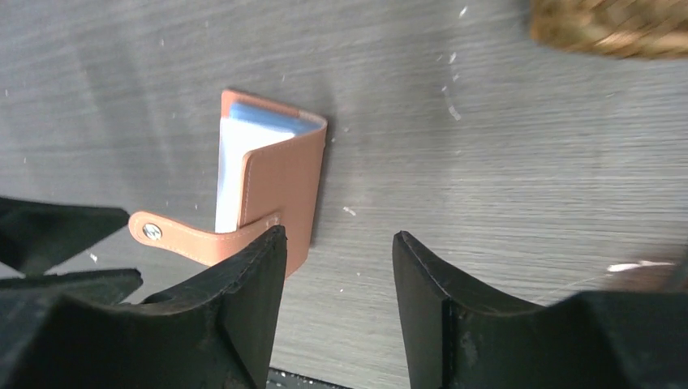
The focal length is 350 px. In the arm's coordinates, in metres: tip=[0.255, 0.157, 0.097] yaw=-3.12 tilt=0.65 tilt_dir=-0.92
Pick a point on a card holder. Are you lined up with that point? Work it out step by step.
Card holder: pixel (280, 166)
Spot straight below the gripper: (397, 177)
Error right in the image ≈ -0.051 m
Error up in the image ≈ 0.015 m
Image right, in the arm's axes = (cos(yaw), sin(yaw)) = (cos(-3.12), sin(-3.12)) = (-1.000, -0.022)
Image up, in the arm's axes = (-sin(yaw), cos(yaw)) = (0.022, -1.000)
Move = error right · image right + error up · image up = -0.051 · (-1.000, -0.022) + 0.015 · (0.022, -1.000) = (0.051, -0.014) m
Goal = tip + move = (0.255, 0.157) + (0.051, -0.014) = (0.306, 0.143) m
Length of the move = √(0.051² + (-0.014)²) = 0.053 m
Lined up (within 0.02 m)? 0.053 ≥ 0.02, so no
